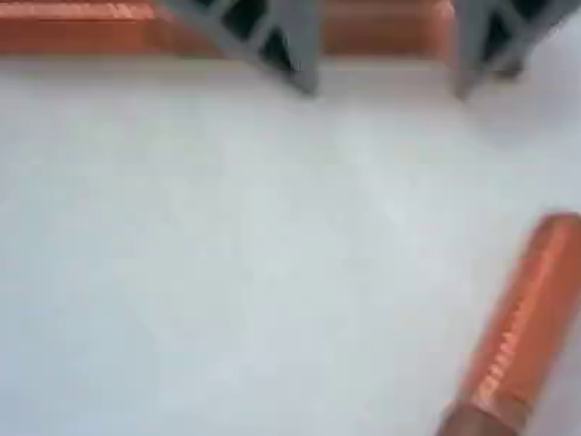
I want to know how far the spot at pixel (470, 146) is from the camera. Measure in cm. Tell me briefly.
Looks like 19.0 centimeters.
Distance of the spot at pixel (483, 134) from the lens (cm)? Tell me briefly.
It's roughly 18.9 centimeters from the lens.
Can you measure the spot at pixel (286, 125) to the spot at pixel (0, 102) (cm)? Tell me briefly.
approx 8.4 centimeters
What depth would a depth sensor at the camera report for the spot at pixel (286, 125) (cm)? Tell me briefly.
Depth: 18.8 centimeters.
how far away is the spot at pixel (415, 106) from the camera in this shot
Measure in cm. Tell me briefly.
Maybe 18.6 centimeters.
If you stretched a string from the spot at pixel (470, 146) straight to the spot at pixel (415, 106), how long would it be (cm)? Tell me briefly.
About 1.9 centimeters, straight-line.
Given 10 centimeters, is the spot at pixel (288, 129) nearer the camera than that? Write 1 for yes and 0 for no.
0
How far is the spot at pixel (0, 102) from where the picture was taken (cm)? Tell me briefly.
Maybe 18.8 centimeters.
